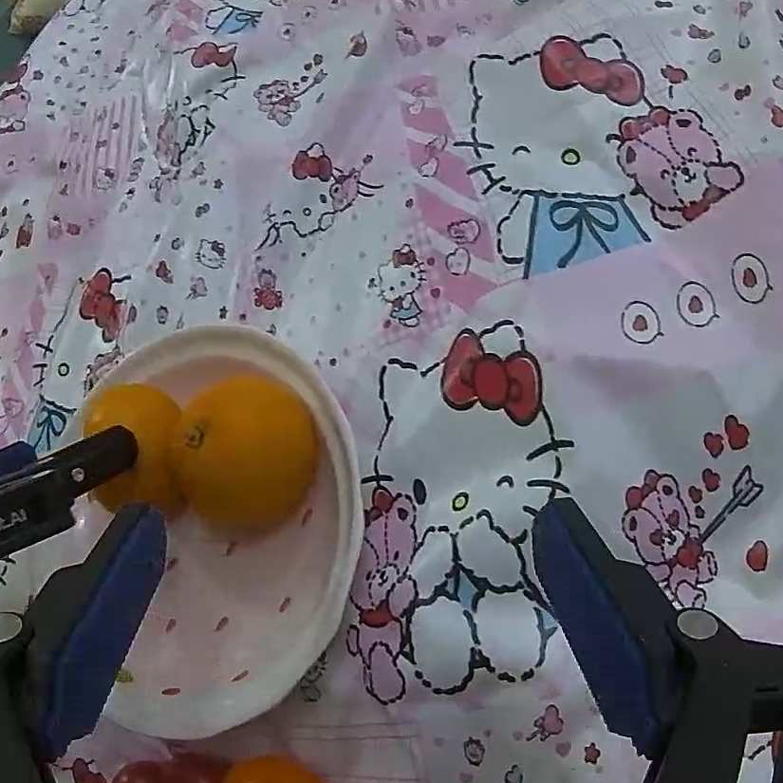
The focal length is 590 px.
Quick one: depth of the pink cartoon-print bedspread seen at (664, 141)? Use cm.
20.5 cm
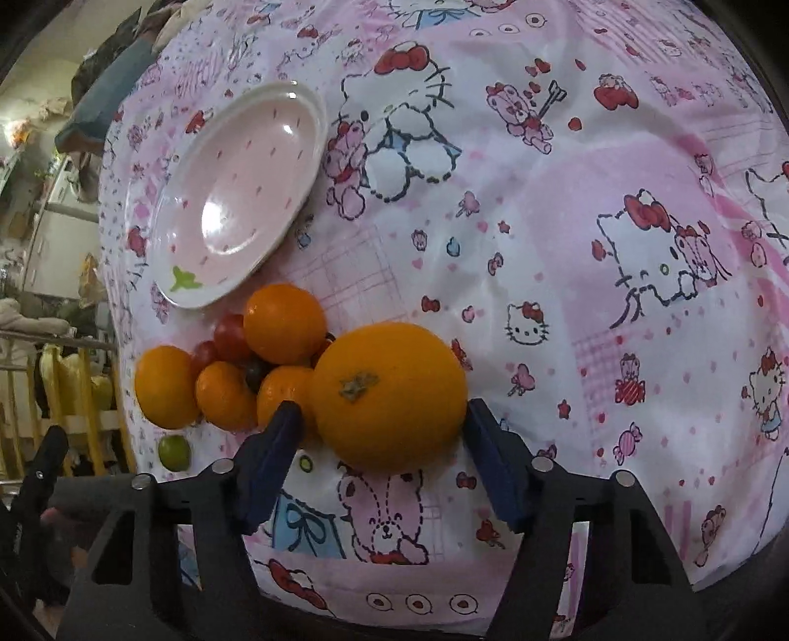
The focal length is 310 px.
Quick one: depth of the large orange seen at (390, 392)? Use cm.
9.5 cm
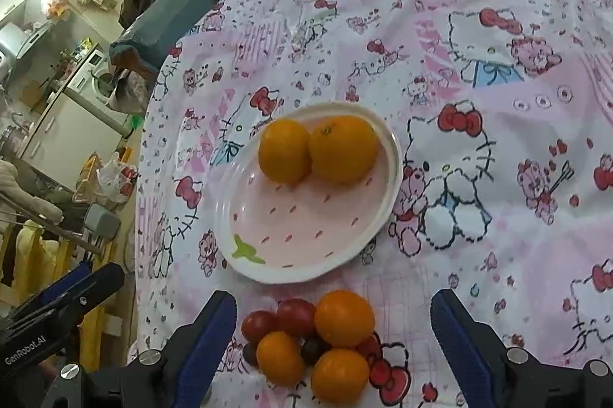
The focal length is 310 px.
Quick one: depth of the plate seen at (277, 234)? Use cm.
30.0 cm
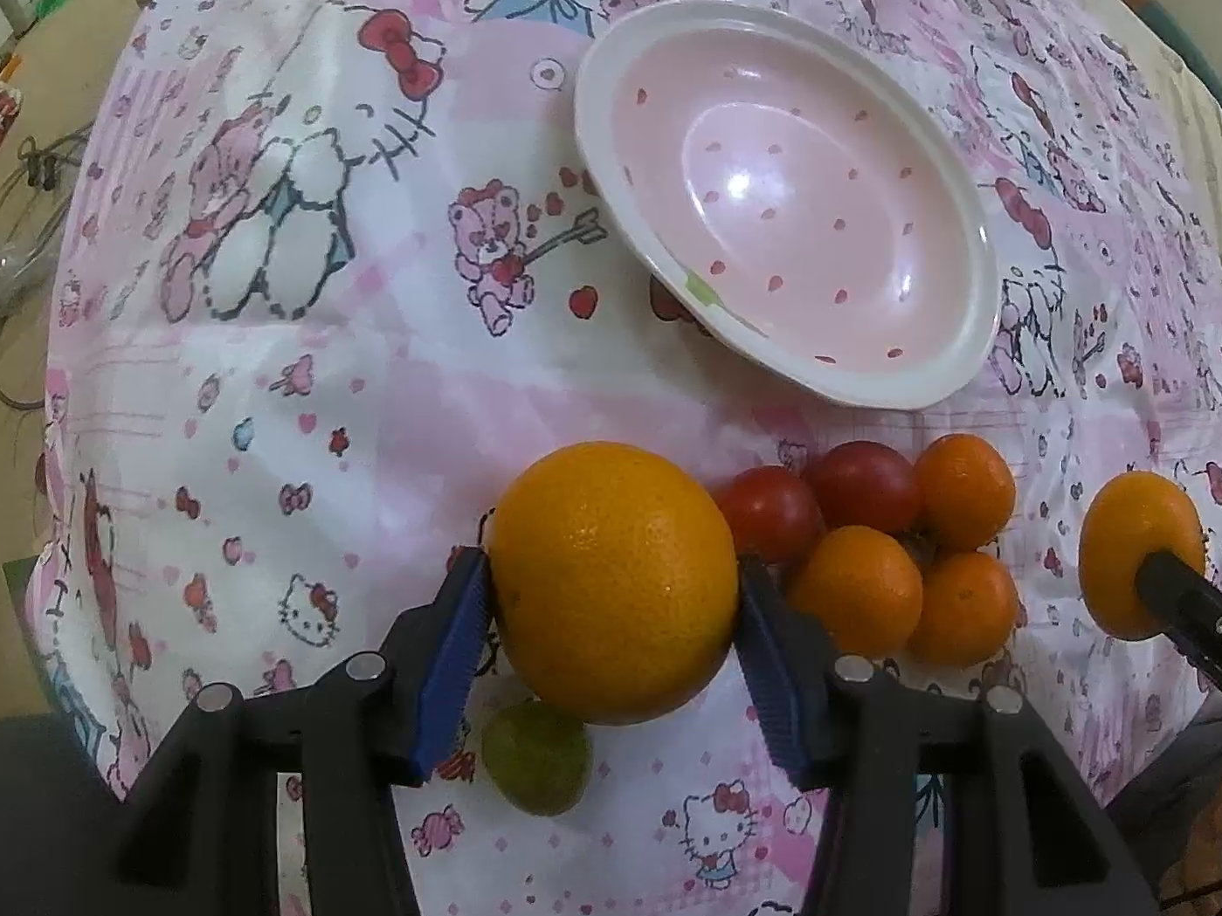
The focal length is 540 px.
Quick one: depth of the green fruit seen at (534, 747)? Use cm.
11.4 cm
